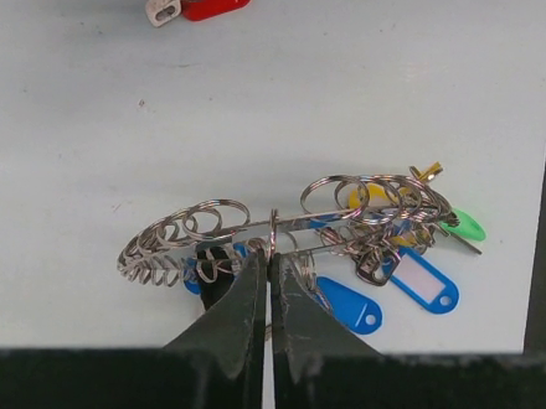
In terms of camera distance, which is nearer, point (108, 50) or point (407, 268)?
point (407, 268)

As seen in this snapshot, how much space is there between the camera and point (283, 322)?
91 mm

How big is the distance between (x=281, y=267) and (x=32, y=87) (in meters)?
0.284

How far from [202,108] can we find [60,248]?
13.5cm

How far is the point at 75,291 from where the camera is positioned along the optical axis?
0.323 metres

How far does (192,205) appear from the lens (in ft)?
1.016

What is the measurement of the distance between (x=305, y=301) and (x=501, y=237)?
0.700ft

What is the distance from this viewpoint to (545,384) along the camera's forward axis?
0.109 feet

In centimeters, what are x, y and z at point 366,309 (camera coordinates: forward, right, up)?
(28.6, 5.5, -6.2)

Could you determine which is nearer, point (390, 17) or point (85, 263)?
point (390, 17)

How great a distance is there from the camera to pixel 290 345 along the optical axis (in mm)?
79

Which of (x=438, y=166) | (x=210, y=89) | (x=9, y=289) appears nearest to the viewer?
(x=438, y=166)

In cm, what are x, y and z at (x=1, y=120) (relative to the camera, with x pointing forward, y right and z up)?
(33.8, -19.0, 5.9)

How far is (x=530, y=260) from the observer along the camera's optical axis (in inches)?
10.73

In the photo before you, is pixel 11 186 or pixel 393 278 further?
pixel 11 186

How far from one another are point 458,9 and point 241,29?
132mm

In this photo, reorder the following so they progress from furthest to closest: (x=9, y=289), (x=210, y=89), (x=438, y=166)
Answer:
(x=9, y=289) → (x=210, y=89) → (x=438, y=166)

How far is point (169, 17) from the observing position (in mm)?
316

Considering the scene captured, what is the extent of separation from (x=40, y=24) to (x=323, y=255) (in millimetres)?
251

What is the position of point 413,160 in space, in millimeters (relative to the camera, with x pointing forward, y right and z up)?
(285, 83, 26)

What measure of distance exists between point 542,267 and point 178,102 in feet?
0.792

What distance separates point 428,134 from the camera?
11.20 inches

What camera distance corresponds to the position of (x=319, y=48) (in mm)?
298
